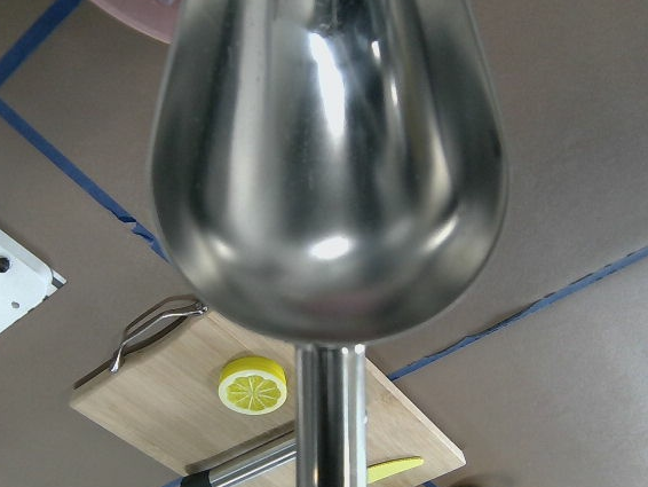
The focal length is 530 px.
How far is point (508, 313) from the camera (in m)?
0.454
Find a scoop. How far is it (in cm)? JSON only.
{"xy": [330, 180], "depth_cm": 9.3}
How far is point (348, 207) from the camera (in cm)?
9.5
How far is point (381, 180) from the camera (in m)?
0.095
